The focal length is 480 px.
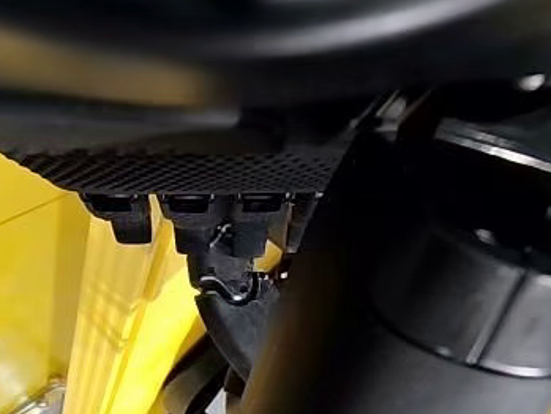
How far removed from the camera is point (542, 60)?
0.050 m

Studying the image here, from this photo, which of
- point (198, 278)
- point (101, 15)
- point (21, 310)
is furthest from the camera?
point (21, 310)

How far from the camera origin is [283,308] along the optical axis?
0.217 ft

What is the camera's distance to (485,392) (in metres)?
0.051

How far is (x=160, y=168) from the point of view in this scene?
0.295ft

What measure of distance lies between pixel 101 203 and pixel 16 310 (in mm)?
929

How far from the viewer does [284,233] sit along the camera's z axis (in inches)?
6.49

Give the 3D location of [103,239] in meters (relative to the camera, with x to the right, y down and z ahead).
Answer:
(-0.104, 0.019, 0.282)

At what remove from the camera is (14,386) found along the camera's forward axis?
3.471ft

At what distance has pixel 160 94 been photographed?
51 millimetres

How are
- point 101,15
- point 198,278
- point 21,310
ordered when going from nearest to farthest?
point 101,15
point 198,278
point 21,310

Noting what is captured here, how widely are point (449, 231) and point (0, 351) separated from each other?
1.105 m

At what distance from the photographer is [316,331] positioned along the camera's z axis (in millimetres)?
58

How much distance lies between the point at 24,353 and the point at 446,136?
117.6 cm

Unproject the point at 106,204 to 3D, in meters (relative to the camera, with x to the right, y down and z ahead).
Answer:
(-0.046, -0.001, 0.127)

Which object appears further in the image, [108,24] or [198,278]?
[198,278]

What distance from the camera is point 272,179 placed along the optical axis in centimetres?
9.2

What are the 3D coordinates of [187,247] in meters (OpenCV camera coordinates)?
(-0.033, 0.015, 0.179)

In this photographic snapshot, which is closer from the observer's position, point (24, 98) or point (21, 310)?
point (24, 98)

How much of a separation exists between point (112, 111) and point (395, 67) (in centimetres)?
2.9

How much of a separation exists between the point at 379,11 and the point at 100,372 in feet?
1.269

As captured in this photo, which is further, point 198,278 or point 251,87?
point 198,278

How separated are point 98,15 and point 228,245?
133 mm
